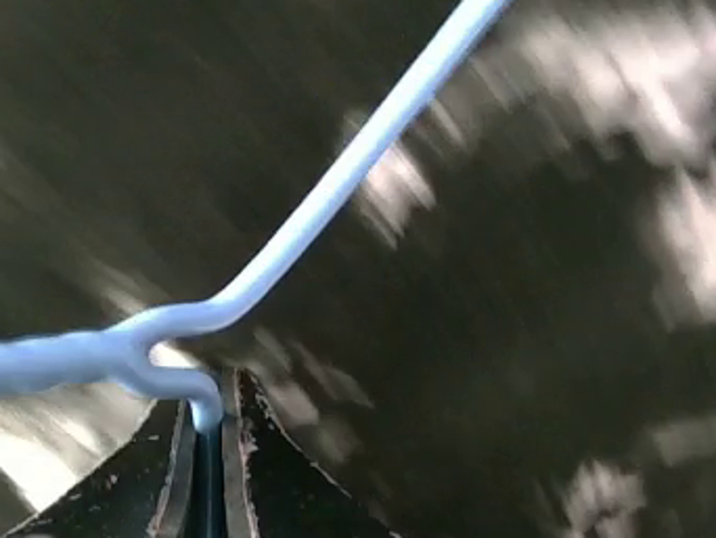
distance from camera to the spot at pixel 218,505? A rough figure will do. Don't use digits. Eight centimetres
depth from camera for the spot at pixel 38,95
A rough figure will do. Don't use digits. Fifteen centimetres
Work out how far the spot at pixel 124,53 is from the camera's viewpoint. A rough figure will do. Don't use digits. Fifteen centimetres
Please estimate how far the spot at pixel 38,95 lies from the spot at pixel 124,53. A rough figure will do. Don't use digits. Two centimetres
